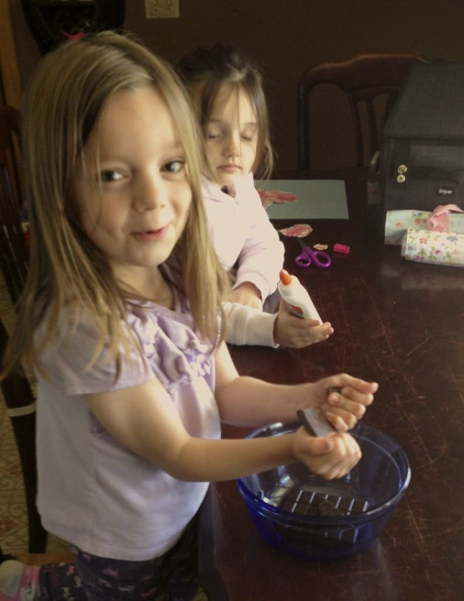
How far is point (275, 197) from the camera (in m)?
1.68
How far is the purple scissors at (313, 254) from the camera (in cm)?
137.7
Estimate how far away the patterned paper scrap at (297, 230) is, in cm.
149.7
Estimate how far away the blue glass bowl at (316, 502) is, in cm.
81.8
